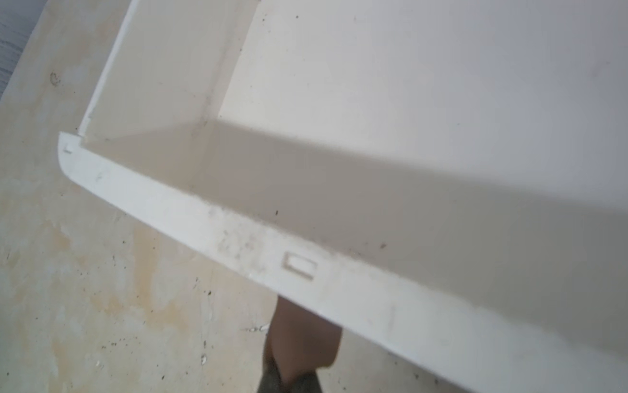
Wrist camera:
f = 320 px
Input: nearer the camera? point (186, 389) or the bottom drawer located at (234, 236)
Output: the bottom drawer located at (234, 236)
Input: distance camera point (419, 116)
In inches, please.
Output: 4.7 inches
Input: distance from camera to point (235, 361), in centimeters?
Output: 16.5 centimeters
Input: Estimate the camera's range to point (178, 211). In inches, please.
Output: 3.6 inches
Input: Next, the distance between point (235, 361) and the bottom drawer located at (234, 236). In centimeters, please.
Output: 10.9 centimeters
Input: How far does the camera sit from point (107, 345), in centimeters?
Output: 20.6 centimeters
